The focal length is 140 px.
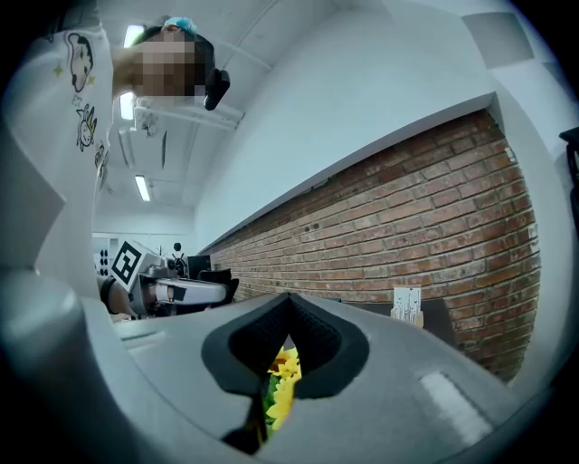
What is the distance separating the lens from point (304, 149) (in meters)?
0.69

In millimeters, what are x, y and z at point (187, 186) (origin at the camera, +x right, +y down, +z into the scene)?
(-2491, -1008, 2813)

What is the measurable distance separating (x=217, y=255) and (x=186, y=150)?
1959mm

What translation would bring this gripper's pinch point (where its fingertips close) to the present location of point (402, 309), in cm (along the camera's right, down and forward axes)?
(35.3, 20.0, 20.8)

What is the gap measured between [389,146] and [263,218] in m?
1.01

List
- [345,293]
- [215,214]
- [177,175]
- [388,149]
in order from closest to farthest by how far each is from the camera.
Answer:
[388,149], [345,293], [215,214], [177,175]

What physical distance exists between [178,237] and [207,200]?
79.40 inches

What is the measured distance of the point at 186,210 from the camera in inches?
137.84

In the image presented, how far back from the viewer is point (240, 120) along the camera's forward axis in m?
1.41

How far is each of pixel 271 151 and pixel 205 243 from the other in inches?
87.99

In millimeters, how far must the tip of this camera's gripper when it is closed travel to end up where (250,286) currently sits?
1442

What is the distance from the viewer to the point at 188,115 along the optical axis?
1103 mm

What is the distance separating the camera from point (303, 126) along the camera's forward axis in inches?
27.19

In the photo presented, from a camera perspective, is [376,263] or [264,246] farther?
[264,246]

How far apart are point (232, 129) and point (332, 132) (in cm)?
156.9

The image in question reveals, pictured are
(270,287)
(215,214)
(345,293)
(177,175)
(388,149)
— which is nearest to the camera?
(388,149)

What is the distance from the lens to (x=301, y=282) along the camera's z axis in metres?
0.85

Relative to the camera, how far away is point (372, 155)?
55.0cm

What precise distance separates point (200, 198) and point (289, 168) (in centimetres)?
310.4

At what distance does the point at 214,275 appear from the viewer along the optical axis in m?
1.17

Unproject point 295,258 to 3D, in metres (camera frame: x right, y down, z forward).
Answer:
(0.036, 0.209, 0.902)

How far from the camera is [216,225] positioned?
1.81m

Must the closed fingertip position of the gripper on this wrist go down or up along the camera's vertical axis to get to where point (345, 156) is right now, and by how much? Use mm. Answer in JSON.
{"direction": "up", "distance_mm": 359}

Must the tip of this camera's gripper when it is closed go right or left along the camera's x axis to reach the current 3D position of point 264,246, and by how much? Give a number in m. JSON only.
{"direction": "left", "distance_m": 0.213}

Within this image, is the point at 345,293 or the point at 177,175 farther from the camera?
the point at 177,175

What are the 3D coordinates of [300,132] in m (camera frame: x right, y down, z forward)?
(0.063, -0.552, 0.704)

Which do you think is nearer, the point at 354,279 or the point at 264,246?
the point at 354,279
